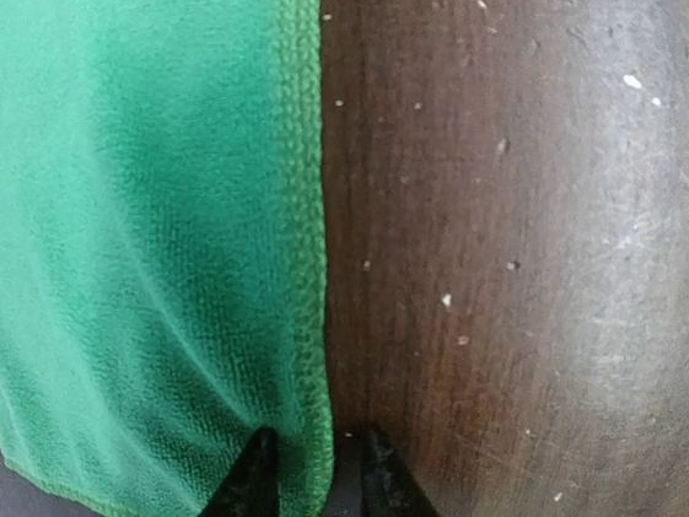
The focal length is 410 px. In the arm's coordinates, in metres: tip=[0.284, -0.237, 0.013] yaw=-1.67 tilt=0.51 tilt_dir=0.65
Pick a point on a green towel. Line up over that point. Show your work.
Green towel: at (139, 124)
Spot straight below the gripper: (319, 448)
Offset right in the picture ~ -0.046 m
Offset up in the picture ~ 0.080 m
Picture right, in the arm's axes = (cos(yaw), sin(yaw)) = (cos(-1.67), sin(-1.67)) = (-0.099, -0.995)
Picture up, in the arm's axes = (-sin(yaw), cos(yaw)) = (0.995, -0.099)
Move = offset right * picture right + offset up * picture up = -0.046 * (-0.099, -0.995) + 0.080 * (0.995, -0.099) = (0.084, 0.038) m
New position = tip + move = (0.284, -0.237) + (0.084, 0.038) = (0.368, -0.199) m
Length of the move = sqrt(0.084**2 + 0.038**2) = 0.092 m
Lined up to begin with (within 0.02 m)? 0.092 >= 0.02, so no
